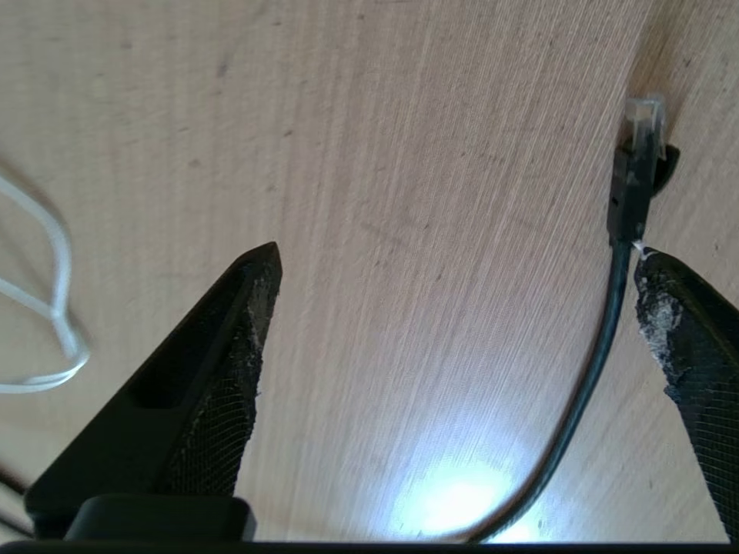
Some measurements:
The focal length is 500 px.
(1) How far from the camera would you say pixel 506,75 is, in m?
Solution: 0.143
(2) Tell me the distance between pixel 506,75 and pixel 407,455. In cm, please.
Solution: 16.5
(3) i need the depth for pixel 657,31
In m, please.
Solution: 0.125
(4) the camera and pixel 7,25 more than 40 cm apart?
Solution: No.
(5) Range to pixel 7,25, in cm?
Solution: 19.0
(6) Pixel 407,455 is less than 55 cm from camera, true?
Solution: Yes.
